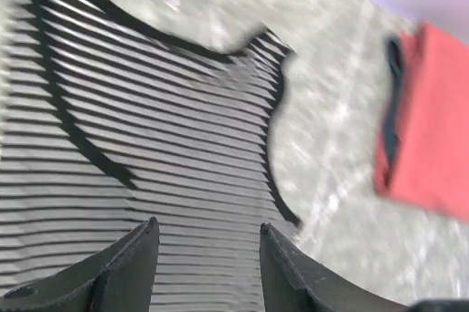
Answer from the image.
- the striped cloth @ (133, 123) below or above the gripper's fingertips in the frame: above
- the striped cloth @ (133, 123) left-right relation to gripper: left
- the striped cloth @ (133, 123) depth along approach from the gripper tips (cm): 16.5
